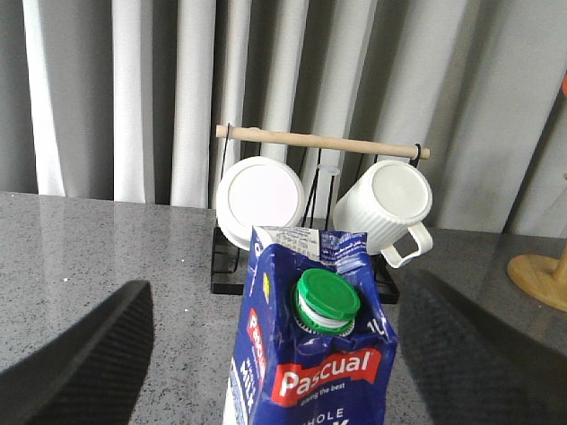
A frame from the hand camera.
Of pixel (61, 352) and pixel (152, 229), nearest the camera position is pixel (61, 352).
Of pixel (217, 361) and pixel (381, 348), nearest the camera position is pixel (381, 348).
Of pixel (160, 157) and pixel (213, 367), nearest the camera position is pixel (213, 367).
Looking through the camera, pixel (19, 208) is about 61.3 centimetres away.
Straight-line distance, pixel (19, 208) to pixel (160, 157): 20.1 centimetres.
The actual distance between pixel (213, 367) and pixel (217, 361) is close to 0.7 centimetres.
